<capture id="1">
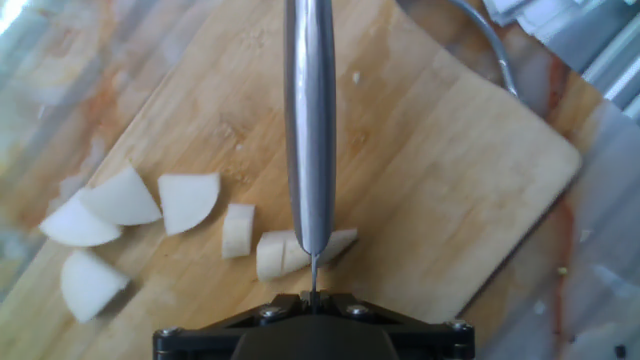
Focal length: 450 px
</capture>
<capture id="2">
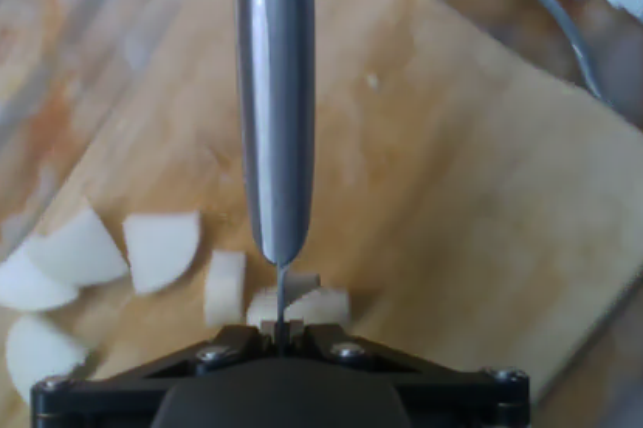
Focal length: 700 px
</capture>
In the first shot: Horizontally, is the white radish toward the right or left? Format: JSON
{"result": "left"}
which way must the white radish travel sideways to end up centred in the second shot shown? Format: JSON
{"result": "right"}
